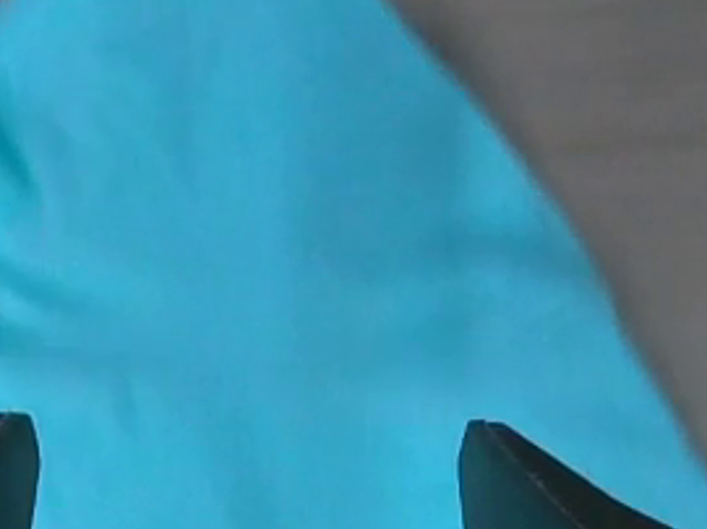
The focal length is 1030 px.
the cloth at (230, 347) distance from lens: 29.2cm.
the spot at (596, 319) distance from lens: 27.2cm.
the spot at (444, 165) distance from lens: 27.8cm.
